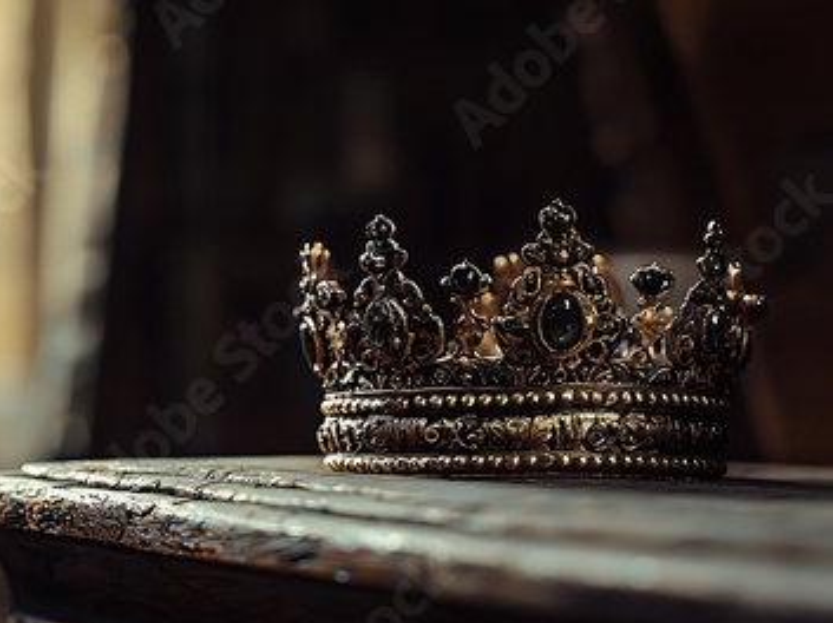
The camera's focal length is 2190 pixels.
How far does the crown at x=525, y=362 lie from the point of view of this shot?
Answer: Roughly 94.4cm
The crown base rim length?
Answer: Roughly 16.9cm
